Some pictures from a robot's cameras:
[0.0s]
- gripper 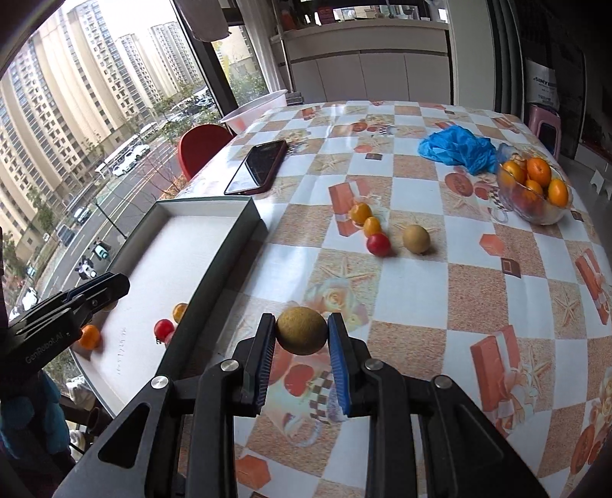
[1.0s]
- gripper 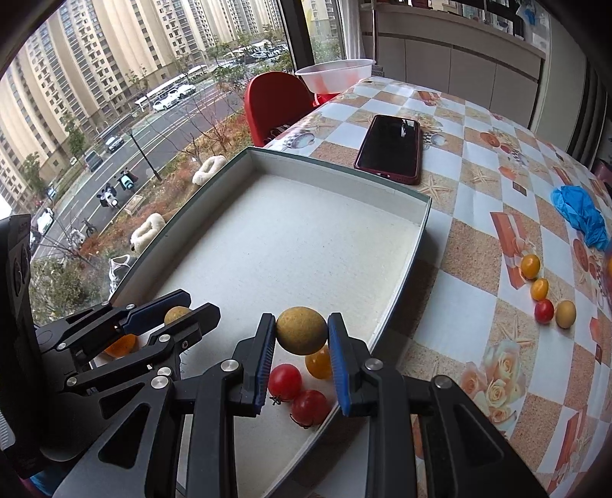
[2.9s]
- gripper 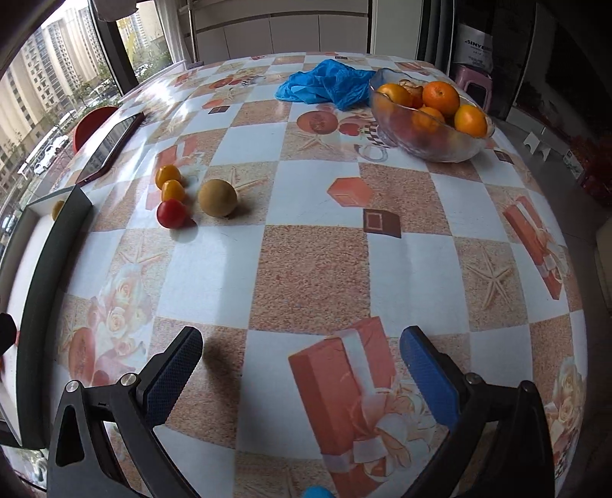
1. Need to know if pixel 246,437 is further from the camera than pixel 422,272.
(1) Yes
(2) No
2
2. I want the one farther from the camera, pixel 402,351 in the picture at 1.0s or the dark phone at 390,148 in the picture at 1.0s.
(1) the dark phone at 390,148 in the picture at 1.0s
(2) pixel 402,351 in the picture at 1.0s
1
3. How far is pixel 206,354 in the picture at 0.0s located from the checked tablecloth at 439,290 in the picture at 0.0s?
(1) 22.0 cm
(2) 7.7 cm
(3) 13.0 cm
1
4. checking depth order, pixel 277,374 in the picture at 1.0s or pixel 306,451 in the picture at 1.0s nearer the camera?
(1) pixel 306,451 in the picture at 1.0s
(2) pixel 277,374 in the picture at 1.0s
1
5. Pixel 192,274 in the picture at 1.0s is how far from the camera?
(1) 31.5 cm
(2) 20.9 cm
2
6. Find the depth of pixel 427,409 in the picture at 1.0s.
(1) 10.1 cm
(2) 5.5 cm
2
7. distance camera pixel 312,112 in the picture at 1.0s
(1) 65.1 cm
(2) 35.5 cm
2
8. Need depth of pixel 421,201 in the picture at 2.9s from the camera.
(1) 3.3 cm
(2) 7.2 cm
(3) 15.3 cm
3
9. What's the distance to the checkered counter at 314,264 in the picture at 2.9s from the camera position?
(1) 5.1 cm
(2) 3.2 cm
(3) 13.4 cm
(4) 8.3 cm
3
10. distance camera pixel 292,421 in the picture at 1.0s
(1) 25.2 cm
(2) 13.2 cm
2
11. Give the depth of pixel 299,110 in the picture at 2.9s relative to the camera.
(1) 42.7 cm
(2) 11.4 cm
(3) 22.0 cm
3
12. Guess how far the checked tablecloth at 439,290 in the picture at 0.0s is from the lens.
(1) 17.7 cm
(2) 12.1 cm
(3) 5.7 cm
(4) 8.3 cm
1
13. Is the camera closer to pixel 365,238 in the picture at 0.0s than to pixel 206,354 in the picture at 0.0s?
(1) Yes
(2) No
2
